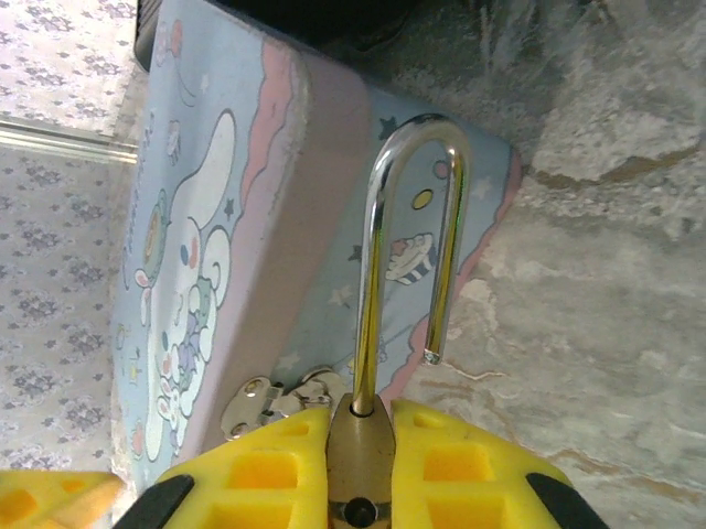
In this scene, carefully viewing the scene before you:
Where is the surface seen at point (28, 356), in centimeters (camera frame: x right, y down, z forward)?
(-49.1, 13.8, 64.1)

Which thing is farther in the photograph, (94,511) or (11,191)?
(11,191)

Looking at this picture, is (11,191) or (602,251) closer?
(602,251)

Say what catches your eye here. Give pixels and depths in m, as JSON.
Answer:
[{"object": "brass padlock", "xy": [360, 441], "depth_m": 0.076}]

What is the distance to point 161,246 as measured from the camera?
150mm

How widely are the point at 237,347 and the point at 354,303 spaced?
32mm

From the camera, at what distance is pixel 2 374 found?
2.025 ft

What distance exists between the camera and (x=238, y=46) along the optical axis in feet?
0.327

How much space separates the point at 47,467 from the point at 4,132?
21.00 inches

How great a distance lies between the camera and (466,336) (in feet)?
0.452

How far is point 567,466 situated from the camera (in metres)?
0.111

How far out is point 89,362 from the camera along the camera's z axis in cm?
68.5

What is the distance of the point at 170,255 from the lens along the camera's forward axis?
141 millimetres

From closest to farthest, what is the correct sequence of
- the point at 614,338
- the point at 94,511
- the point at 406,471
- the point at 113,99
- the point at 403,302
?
the point at 406,471 < the point at 614,338 < the point at 403,302 < the point at 94,511 < the point at 113,99

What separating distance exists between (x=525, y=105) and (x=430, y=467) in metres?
0.102

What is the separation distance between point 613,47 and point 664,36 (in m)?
0.011

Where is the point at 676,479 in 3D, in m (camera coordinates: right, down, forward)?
(0.070, 0.047, 0.092)

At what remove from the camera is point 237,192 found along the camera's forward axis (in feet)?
0.324
